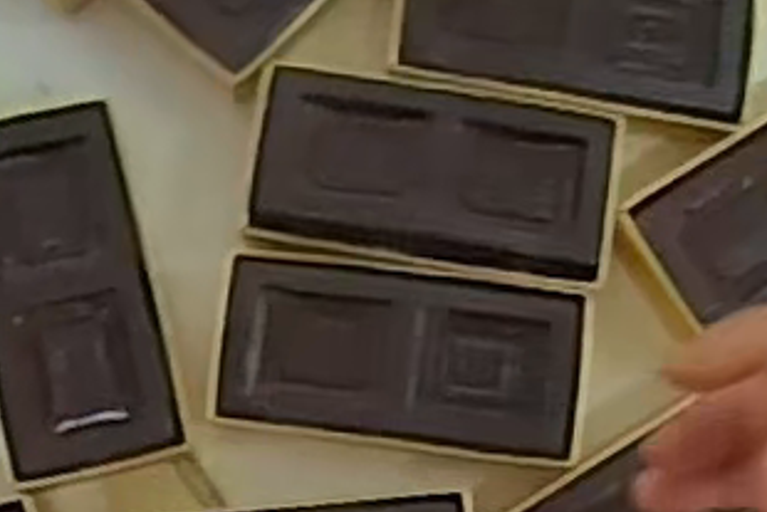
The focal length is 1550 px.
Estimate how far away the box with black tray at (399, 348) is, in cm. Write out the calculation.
Endpoints: (219, 338), (582, 389)
Actual span ~ 11.7 cm
Apparent span = sqrt((582 - 219)**2 + (389 - 338)**2) = 367 px
Depth = focal length * actual span / apparent span = 1550 * 11.7 / 367 = 49.4 cm
